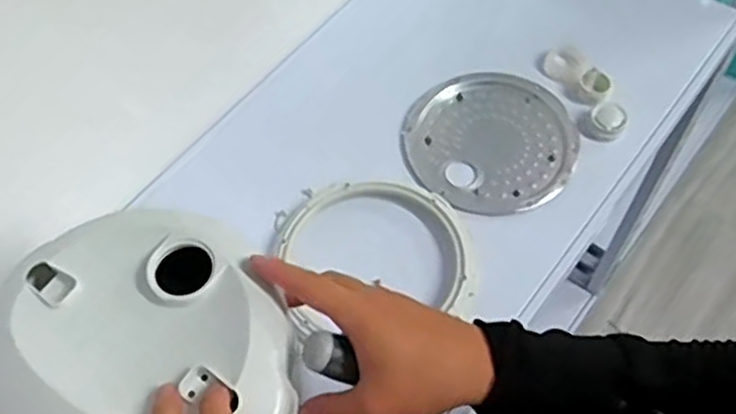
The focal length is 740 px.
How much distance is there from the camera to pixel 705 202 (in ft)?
6.81

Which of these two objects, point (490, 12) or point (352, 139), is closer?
point (490, 12)

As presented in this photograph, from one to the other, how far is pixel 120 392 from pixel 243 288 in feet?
0.33

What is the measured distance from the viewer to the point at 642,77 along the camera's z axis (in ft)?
3.67

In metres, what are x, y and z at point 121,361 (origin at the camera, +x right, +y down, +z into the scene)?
(-0.161, 0.101, 0.477)

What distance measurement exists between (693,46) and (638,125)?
17.3cm

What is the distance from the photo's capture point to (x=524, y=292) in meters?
1.22

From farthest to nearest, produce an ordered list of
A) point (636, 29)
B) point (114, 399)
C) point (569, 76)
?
1. point (636, 29)
2. point (569, 76)
3. point (114, 399)

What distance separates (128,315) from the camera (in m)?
0.50

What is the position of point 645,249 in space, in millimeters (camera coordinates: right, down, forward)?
(732, 112, 1939)

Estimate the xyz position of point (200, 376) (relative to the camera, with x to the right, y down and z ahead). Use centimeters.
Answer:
(-10.8, 11.0, 47.2)

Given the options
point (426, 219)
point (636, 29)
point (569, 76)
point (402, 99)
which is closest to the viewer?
point (426, 219)

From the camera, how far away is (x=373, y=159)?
1.26 m

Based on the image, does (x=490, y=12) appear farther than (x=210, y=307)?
Yes

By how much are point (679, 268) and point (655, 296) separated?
0.11 metres

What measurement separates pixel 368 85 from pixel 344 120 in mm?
70

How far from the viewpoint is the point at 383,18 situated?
115.1 centimetres

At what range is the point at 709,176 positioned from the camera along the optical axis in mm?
2060

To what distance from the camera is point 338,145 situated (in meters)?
1.24

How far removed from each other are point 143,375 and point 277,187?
77.8 cm

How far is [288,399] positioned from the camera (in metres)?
0.47

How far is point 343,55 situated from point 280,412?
0.81 metres

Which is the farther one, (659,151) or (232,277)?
(659,151)
